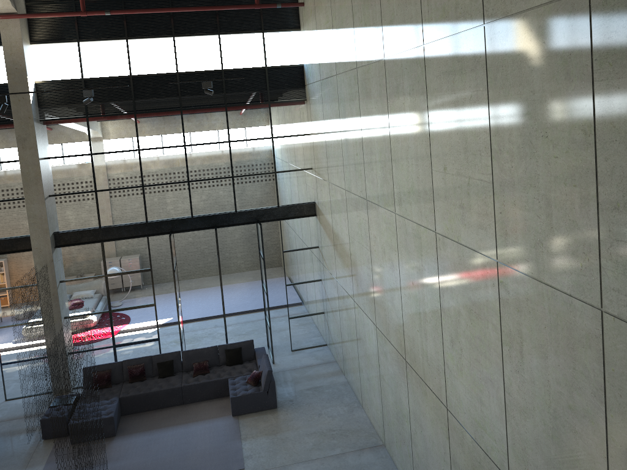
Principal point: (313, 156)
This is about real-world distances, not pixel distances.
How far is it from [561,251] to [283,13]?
413 inches

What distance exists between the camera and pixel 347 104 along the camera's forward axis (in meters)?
9.98

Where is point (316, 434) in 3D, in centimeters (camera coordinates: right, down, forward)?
(6, 534, 1031)

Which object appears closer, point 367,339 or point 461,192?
point 461,192

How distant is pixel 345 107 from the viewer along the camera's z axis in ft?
33.4

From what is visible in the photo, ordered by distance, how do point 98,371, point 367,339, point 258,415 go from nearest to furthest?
point 367,339 → point 258,415 → point 98,371

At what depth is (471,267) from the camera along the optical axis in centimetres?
581

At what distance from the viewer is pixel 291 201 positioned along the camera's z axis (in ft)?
45.2

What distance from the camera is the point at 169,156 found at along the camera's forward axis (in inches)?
515

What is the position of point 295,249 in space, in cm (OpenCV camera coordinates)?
(-47, 241, 1386)

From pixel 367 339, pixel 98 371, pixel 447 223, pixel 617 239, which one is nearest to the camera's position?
pixel 617 239

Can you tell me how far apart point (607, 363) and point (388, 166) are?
4.53 meters

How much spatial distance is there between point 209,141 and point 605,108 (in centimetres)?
1062

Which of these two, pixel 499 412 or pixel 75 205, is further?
pixel 75 205

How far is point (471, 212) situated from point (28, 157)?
1026cm

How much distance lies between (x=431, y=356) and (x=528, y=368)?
240 cm

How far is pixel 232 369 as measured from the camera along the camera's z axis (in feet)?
40.4

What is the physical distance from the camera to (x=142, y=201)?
13019 mm

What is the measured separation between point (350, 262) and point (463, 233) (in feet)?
17.2

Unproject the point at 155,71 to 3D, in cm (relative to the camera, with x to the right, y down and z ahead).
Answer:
(-378, -203, 1289)

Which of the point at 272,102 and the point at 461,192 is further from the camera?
the point at 272,102

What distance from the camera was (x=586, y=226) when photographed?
397 cm

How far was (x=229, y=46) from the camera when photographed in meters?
13.2
